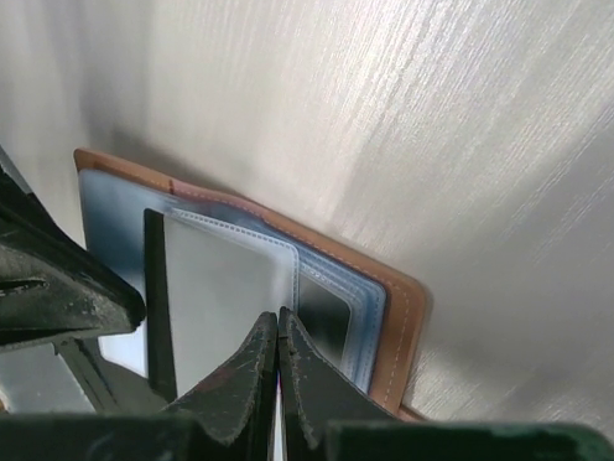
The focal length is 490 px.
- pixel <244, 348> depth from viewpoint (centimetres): 11
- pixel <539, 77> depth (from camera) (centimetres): 9
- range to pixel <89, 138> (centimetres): 23
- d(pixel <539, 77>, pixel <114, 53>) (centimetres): 16
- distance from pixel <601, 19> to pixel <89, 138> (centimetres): 22
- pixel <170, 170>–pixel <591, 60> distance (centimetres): 15
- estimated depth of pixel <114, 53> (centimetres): 19
